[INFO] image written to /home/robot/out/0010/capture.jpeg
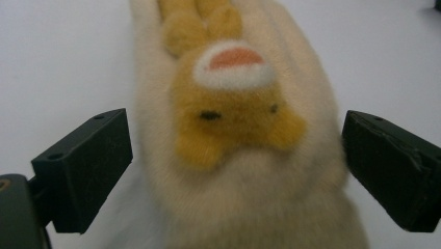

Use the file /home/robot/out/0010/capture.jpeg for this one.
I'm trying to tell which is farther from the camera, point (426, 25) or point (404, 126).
Point (426, 25) is further.
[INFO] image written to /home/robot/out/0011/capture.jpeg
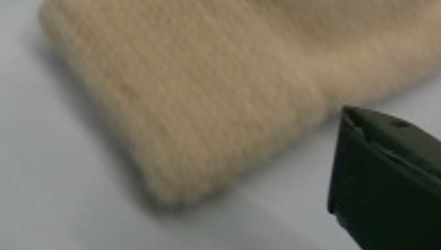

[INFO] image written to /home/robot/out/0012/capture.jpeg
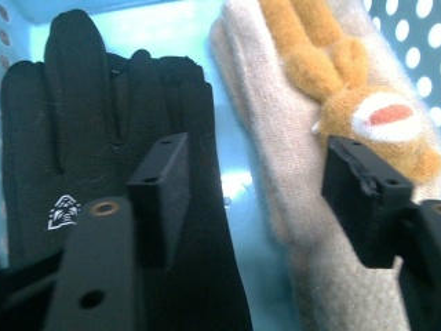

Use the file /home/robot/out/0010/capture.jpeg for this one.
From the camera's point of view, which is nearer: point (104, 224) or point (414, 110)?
Point (104, 224) is closest.
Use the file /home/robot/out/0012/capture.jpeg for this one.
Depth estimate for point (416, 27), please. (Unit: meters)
The depth is 0.127 meters.
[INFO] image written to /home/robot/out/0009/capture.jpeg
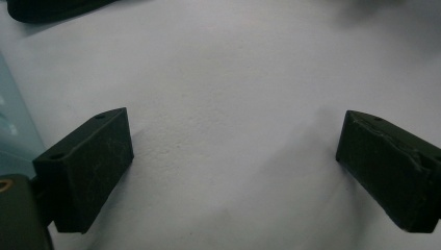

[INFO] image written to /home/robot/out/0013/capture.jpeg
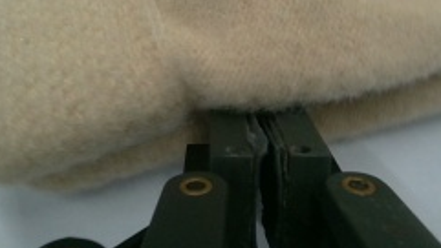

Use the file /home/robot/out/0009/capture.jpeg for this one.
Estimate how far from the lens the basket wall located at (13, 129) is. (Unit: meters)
Roughly 0.081 meters from the viewpoint.
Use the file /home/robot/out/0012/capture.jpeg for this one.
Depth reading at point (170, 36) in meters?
Estimated at 0.177 meters.
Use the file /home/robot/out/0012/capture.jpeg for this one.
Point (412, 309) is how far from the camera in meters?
Roughly 0.065 meters.
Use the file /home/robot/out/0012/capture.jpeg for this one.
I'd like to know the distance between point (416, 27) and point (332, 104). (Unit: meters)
approx 0.061 meters
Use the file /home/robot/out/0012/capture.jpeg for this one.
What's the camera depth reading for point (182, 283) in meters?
Maybe 0.125 meters.
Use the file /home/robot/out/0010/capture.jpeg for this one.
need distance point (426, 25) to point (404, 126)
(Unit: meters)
~0.085 meters
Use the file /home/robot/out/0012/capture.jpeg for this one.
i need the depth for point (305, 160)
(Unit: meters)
I'd say 0.118 meters.
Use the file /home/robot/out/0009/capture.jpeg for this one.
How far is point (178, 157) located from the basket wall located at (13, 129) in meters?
~0.060 meters
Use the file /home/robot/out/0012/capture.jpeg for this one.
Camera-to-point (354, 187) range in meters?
Maybe 0.077 meters.
